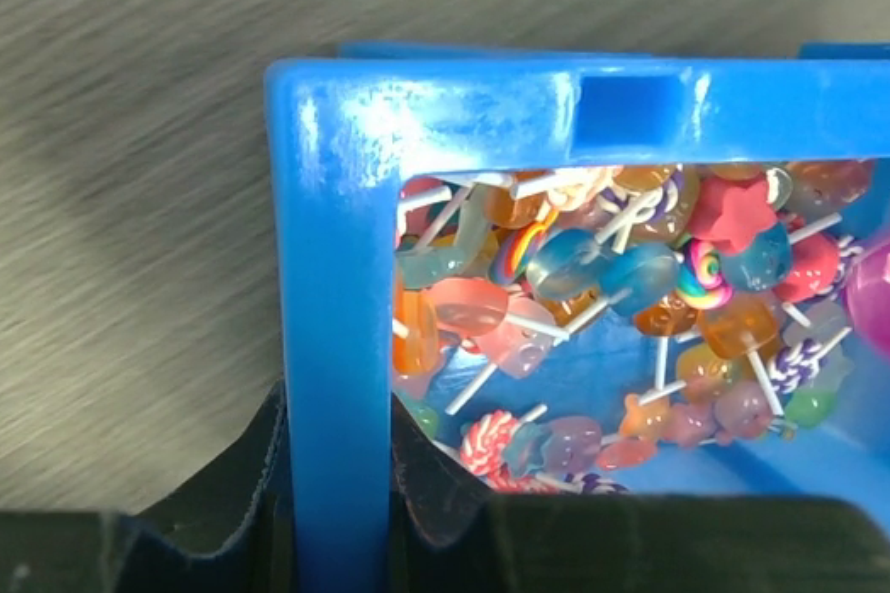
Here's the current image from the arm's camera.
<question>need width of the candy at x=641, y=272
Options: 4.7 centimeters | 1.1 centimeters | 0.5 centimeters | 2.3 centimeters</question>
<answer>2.3 centimeters</answer>
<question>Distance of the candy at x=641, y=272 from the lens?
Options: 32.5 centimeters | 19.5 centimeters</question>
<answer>19.5 centimeters</answer>
